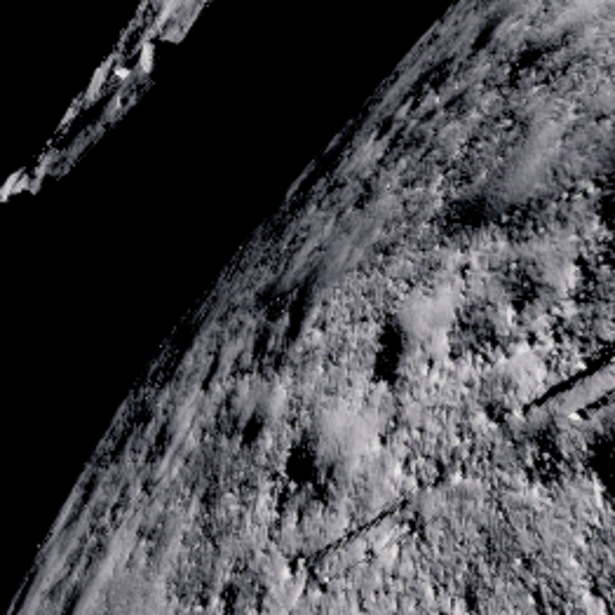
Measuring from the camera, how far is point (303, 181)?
1380cm

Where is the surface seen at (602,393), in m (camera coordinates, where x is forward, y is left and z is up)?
(3.50, -1.15, -0.30)

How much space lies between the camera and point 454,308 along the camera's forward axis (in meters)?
4.97

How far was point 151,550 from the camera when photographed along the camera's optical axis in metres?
7.12

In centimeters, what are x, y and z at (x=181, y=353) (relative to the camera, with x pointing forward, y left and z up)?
(1151, 195, -64)

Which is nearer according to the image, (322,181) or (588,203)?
(588,203)

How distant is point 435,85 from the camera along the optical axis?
31.7ft

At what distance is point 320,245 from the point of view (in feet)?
28.9

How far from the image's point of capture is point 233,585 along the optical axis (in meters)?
5.49

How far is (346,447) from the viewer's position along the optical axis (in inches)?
205

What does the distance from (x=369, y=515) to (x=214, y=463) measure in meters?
2.91

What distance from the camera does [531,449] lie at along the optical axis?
3493 mm

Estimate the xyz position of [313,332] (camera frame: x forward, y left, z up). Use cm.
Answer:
(698, 0, -17)

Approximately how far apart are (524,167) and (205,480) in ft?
12.6

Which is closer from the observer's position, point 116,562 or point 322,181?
point 116,562

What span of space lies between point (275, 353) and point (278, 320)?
64cm

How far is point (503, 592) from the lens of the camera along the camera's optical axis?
3370mm

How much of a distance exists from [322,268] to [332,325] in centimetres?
143

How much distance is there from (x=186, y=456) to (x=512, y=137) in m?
4.39

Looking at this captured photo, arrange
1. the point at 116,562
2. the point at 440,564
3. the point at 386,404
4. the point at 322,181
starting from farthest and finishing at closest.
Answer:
the point at 322,181, the point at 116,562, the point at 386,404, the point at 440,564

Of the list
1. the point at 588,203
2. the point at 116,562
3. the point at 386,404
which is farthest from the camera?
the point at 116,562

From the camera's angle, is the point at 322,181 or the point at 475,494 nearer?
the point at 475,494

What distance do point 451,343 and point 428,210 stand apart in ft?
6.53
